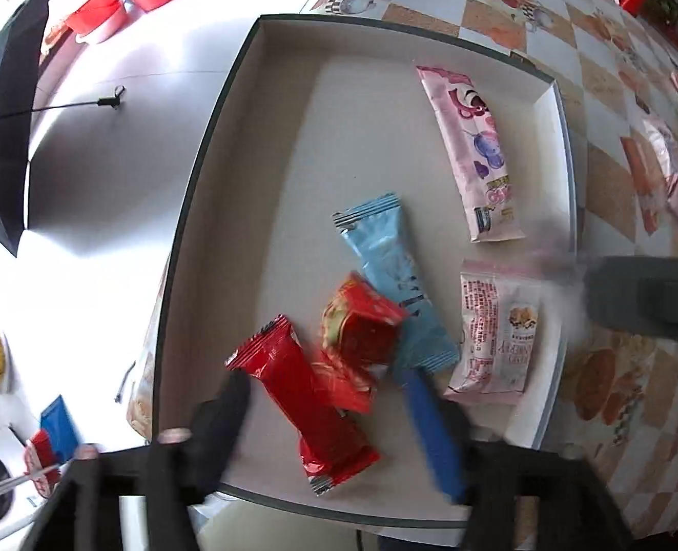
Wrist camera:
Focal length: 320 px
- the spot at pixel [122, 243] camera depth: 0.792m
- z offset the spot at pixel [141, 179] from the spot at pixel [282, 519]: 0.390m
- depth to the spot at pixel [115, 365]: 0.753m
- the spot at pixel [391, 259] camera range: 0.154m
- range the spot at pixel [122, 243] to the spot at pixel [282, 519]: 0.855m
